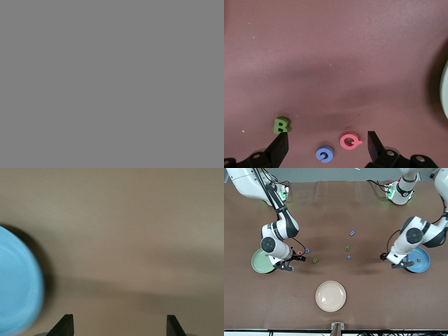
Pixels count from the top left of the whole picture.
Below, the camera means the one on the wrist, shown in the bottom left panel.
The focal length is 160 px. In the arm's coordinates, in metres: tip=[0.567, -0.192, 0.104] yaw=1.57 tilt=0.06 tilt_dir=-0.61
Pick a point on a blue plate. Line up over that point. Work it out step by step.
Blue plate: pixel (15, 286)
Spot straight below the gripper: (126, 291)
Error right in the picture ≈ -0.192 m
Error up in the picture ≈ 0.010 m
Picture right, in the arm's axes = (cos(yaw), sin(yaw)) = (cos(1.57), sin(1.57)) = (0.001, 1.000)
Picture up, in the arm's axes = (-sin(yaw), cos(yaw)) = (-1.000, 0.001)
Move = error right · picture right + error up · picture up = -0.192 · (0.001, 1.000) + 0.010 · (-1.000, 0.001) = (-0.010, -0.192) m
New position = tip + move = (0.567, -0.192) + (-0.010, -0.192) = (0.557, -0.384) m
Distance to move = √((-0.010)² + (-0.192)²) = 0.192 m
Lined up to begin with (within 0.02 m)? 0.192 ≥ 0.02, so no
